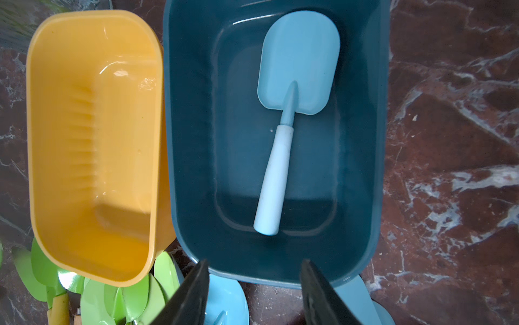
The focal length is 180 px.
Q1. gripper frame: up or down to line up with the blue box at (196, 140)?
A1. up

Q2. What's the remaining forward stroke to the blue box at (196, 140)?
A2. 0.115 m

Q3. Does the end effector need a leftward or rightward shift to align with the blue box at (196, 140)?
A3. left

